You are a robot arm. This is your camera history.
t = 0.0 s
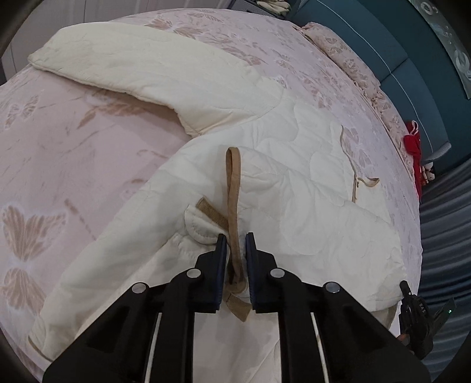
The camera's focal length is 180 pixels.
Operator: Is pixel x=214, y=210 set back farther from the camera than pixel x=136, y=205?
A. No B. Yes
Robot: B.
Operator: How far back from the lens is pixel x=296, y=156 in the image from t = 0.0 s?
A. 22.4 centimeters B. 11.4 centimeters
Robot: A.
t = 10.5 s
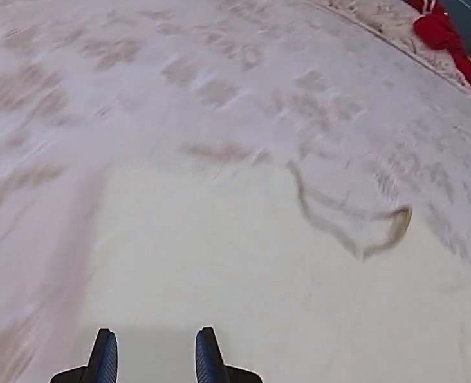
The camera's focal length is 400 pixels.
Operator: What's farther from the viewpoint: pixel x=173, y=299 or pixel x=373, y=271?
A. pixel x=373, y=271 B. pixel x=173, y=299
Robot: A.
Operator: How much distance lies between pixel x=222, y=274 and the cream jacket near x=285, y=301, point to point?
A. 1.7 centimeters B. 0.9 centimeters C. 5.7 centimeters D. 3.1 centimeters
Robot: C.
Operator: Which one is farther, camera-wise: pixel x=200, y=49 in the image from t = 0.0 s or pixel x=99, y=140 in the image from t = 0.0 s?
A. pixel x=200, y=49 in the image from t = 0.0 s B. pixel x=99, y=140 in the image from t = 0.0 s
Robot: A.
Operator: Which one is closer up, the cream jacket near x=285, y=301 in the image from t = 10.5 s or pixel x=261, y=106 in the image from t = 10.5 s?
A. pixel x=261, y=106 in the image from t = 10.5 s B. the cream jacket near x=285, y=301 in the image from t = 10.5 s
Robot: B.
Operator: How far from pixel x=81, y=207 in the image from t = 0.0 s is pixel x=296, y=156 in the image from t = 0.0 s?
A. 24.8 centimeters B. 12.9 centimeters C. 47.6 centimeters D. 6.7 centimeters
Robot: A.
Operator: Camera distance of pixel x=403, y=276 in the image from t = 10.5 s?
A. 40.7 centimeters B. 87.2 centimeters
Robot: A.
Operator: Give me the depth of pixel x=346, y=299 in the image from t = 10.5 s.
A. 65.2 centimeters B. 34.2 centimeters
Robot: B.
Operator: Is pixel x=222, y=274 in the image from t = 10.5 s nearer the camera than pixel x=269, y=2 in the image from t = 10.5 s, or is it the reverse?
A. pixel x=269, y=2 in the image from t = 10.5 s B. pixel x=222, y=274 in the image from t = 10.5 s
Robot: B.
